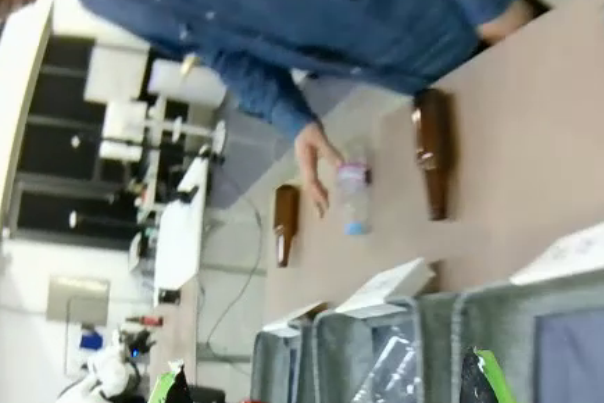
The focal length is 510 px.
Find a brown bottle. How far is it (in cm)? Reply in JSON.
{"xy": [285, 193], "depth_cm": 119.1}
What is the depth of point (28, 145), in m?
5.447
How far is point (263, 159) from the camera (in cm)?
393.0
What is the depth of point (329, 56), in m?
0.783
